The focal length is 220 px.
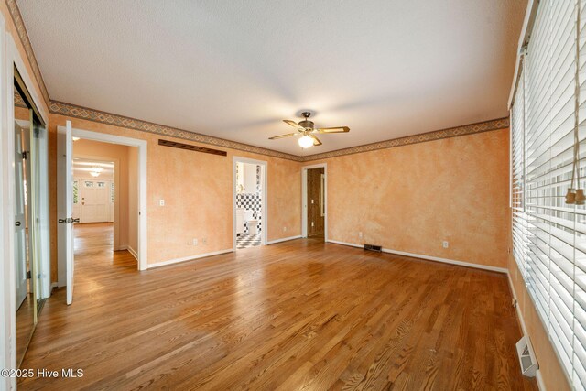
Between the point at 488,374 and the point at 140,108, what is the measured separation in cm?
444

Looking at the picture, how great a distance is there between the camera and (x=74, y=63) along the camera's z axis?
2.06 metres

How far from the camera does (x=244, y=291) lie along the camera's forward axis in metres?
2.74

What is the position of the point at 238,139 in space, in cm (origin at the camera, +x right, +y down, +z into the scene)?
(-112, -114, 458)

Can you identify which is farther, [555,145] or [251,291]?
[251,291]

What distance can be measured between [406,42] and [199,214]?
3.99 metres

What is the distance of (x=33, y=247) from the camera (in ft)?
7.43

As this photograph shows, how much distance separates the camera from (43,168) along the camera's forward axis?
2684 mm

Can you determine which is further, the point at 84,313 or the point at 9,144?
the point at 84,313

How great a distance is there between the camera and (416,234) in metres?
4.25

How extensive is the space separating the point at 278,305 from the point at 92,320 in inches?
69.3

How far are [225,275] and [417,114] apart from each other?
3.65 metres

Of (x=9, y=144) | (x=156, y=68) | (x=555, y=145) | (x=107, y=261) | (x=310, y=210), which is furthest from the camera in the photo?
(x=310, y=210)

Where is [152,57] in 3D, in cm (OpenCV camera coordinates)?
(-123, -121, 196)

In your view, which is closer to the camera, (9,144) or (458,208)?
(9,144)

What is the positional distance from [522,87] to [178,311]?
3713mm

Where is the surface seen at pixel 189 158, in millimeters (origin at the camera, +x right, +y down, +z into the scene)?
(-1901, -676, 4125)

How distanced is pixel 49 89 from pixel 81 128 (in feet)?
1.95

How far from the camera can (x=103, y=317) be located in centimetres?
216

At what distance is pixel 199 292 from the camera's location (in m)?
2.71

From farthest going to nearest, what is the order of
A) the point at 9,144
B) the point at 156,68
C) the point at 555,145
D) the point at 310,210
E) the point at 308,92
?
the point at 310,210 > the point at 308,92 > the point at 156,68 > the point at 9,144 > the point at 555,145

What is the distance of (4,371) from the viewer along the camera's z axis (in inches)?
43.8

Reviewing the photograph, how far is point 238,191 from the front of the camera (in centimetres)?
676
